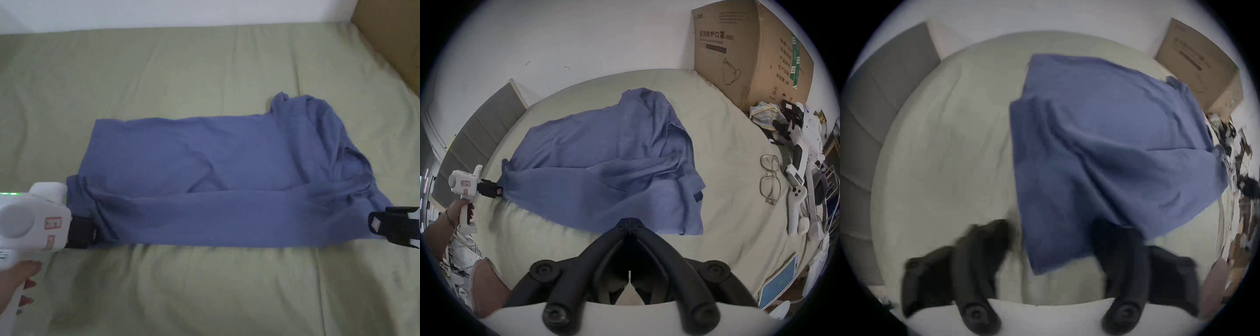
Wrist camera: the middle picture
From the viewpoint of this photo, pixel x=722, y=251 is 13 centimetres away.
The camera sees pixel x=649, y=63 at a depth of 65 centimetres.
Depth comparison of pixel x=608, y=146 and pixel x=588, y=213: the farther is pixel x=608, y=146.
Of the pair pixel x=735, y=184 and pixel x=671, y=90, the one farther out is pixel x=671, y=90.
